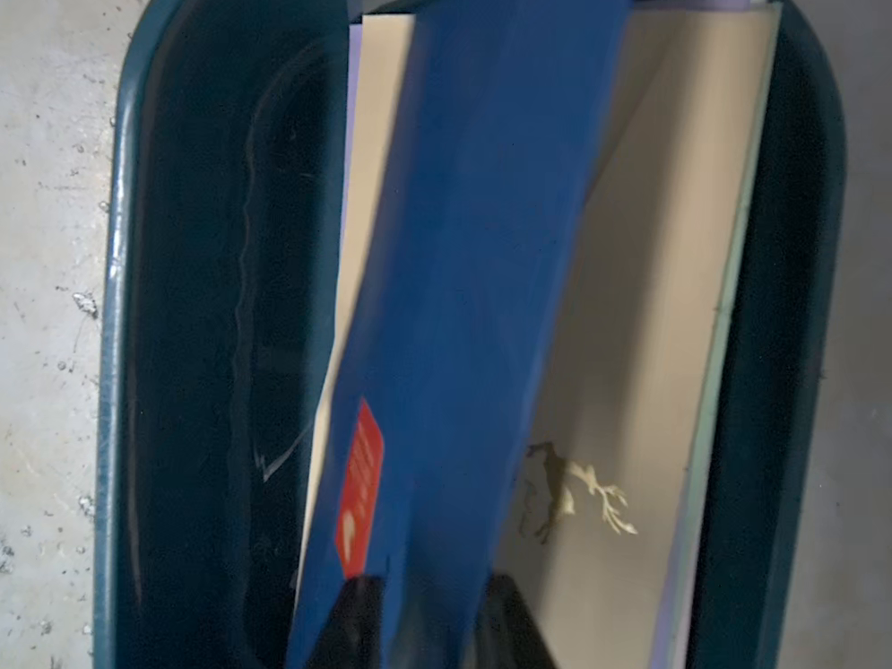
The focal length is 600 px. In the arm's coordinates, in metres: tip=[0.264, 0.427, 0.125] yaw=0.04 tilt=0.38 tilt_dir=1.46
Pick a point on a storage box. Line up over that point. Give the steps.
Storage box: pixel (174, 395)
Going straight down, the gripper lands at: (410, 611)
Offset right in the image ≈ -0.060 m
Offset up in the image ≈ 0.012 m
Image right, in the arm's axes = (cos(yaw), sin(yaw)) = (cos(0.04), sin(0.04)) = (0.999, 0.040)
Image up, in the arm's axes = (-sin(yaw), cos(yaw)) = (-0.040, 0.999)
Move = offset right × image right + offset up × image up = -0.060 × (0.999, 0.040) + 0.012 × (-0.040, 0.999) = (-0.060, 0.010) m
Target = tip + move = (0.264, 0.427) + (-0.060, 0.010) = (0.204, 0.437) m
Length of the move = √((-0.060)² + 0.010²) = 0.061 m
Lined up before moving (within 0.02 m)? 0.061 ≥ 0.02, so no
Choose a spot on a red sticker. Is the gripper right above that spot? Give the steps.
Red sticker: pixel (362, 487)
Going straight down, the gripper lands at: (410, 611)
Offset right in the image ≈ -0.008 m
Offset up in the image ≈ 0.005 m
Image right, in the arm's axes = (cos(yaw), sin(yaw)) = (cos(0.04), sin(0.04)) = (0.999, 0.040)
Image up, in the arm's axes = (-sin(yaw), cos(yaw)) = (-0.040, 0.999)
Move = offset right × image right + offset up × image up = -0.008 × (0.999, 0.040) + 0.005 × (-0.040, 0.999) = (-0.008, 0.005) m
Target = tip + move = (0.264, 0.427) + (-0.008, 0.005) = (0.256, 0.432) m
Length of the move = √((-0.008)² + 0.005²) = 0.009 m
Lined up (within 0.02 m)? 0.009 < 0.02, so yes
